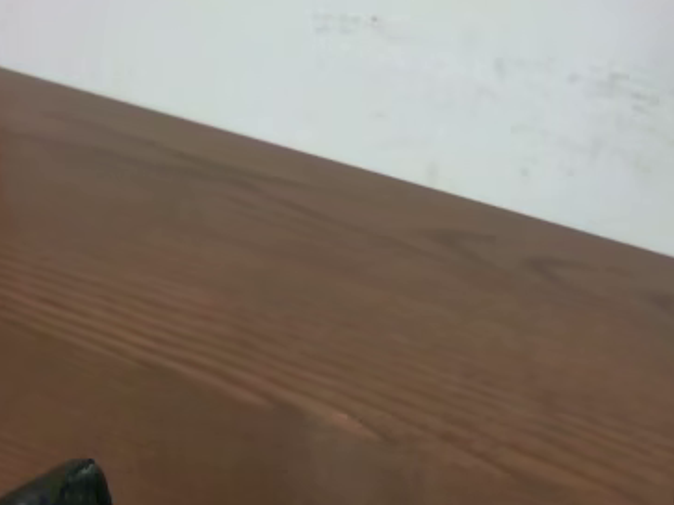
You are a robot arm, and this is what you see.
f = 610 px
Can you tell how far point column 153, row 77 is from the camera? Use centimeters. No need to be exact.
63 cm
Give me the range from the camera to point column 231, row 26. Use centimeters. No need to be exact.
58 cm
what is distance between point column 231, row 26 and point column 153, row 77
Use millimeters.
101 mm
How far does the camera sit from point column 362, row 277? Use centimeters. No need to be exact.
44 cm
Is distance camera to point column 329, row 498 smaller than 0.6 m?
Yes
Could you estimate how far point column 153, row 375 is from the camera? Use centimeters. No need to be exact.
33 cm
